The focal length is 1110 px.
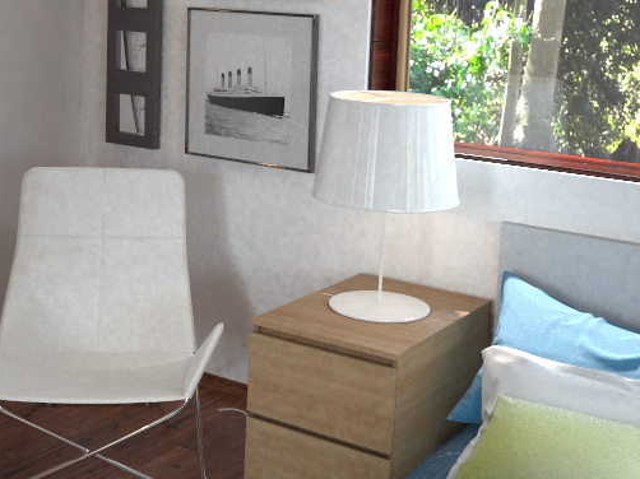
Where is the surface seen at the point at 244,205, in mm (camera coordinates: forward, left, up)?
(3734, 253, 114)

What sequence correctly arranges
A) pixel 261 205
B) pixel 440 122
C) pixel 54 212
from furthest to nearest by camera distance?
pixel 261 205 → pixel 54 212 → pixel 440 122

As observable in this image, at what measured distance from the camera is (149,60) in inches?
149

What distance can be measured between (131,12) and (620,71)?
5.41ft

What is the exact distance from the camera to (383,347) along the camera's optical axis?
2.85 meters

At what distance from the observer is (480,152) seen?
11.0 ft

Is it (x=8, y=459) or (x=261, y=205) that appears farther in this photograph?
(x=261, y=205)

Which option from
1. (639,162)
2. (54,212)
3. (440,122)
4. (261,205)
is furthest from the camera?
(261,205)

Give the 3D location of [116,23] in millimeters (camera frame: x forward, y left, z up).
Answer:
(3822, 715, 755)

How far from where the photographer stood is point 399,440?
2889 millimetres

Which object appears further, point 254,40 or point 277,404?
point 254,40

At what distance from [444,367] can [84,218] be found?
1183 millimetres

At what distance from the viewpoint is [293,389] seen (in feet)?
9.74

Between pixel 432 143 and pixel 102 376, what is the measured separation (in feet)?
3.74

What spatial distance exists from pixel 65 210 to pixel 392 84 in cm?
110

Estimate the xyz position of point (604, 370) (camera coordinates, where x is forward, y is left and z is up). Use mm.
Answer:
(2832, -686, -306)

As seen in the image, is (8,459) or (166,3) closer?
(8,459)

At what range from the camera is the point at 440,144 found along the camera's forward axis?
2944 millimetres

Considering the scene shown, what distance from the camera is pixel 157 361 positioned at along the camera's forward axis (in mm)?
3317

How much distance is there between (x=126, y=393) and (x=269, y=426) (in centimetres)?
38

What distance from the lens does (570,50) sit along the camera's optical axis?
10.6 ft

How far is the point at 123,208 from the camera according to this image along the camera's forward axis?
11.3 feet

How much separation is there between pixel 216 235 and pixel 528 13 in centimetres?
129
